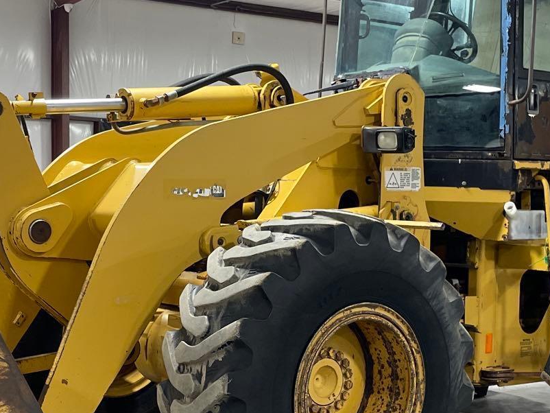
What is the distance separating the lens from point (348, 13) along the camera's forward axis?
5.82 meters

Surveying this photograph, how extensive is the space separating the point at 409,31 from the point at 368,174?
1044 mm

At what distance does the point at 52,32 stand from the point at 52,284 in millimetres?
10634

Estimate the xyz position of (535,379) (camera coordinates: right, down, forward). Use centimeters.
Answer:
(138, 92, 545)

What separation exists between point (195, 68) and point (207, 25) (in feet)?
2.48

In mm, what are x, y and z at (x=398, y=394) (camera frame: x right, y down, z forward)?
(501, 767, 4152)

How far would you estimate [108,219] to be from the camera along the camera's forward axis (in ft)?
14.5

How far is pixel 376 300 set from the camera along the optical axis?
13.1 feet

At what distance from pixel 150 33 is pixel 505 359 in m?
11.3

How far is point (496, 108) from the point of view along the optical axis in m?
5.11

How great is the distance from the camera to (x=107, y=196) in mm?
4543

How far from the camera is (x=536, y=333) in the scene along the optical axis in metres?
5.49

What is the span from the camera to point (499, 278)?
5361 millimetres

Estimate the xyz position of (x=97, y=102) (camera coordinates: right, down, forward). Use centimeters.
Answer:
(-84, -49, 476)

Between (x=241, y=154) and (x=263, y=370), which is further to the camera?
(x=241, y=154)

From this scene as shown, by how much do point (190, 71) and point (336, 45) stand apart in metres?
10.4

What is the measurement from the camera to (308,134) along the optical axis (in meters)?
4.47

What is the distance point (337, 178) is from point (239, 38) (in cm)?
1250

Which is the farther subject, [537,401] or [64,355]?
[537,401]

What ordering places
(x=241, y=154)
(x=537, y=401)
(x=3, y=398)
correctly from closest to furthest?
(x=3, y=398) < (x=241, y=154) < (x=537, y=401)

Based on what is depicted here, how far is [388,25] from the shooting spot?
553 centimetres

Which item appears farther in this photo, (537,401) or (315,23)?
(315,23)

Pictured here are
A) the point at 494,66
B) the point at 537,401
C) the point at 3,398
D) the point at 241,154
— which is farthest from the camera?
the point at 537,401
